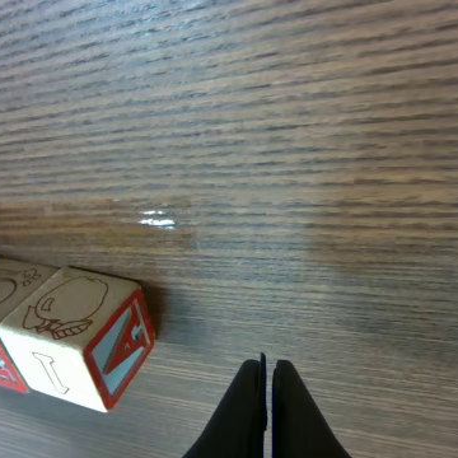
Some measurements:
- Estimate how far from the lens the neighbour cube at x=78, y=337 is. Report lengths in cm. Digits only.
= 11.3
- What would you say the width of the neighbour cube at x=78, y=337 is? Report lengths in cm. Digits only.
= 4.2
